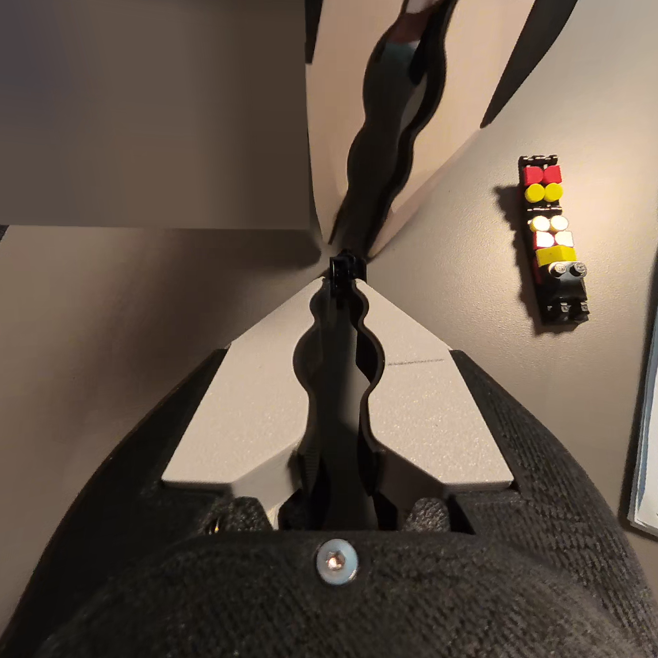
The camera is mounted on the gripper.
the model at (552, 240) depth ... 15.0 cm
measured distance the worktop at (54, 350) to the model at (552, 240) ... 21.9 cm
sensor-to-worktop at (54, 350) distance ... 15.6 cm
